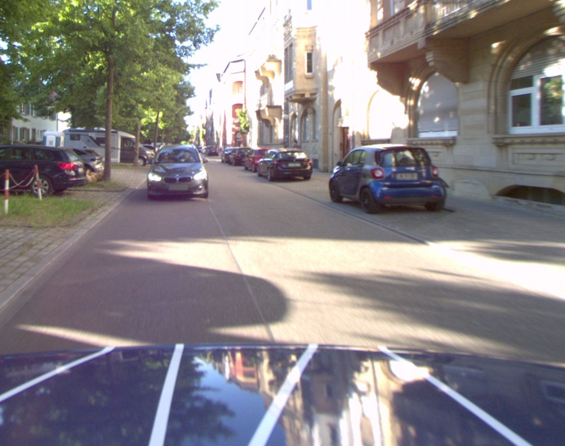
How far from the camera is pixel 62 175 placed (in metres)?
9.88

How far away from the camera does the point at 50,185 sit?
32.2 ft

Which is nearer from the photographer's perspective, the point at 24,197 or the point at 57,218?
the point at 57,218

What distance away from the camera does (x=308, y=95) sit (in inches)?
876

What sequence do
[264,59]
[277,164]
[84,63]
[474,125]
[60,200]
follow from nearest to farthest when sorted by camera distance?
[60,200] < [474,125] < [84,63] < [277,164] < [264,59]

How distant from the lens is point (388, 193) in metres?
9.36

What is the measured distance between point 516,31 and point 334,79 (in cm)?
1132

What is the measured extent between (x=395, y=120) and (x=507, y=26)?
5.48 meters

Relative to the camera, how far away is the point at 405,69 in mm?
13890

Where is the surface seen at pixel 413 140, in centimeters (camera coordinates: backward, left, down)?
(-1418, -406, -282)

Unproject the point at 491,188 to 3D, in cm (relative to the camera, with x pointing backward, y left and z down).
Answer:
(-1098, -472, -96)

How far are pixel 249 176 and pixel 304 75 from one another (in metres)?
6.43

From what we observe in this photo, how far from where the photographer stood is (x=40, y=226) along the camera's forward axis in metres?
6.87

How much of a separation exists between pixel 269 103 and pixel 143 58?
23.6 m

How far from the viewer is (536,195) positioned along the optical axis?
388 inches

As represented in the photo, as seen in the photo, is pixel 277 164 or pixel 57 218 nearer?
pixel 57 218

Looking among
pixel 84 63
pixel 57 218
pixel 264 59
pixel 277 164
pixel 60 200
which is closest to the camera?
pixel 57 218

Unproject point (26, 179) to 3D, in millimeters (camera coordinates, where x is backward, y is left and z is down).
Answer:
(-9575, 7043, -1059)

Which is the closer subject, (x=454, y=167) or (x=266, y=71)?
(x=454, y=167)

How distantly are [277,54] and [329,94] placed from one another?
457 inches

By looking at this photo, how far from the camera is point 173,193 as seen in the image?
35.3ft

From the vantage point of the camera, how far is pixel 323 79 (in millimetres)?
21334

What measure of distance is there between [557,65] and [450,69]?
7.30 ft
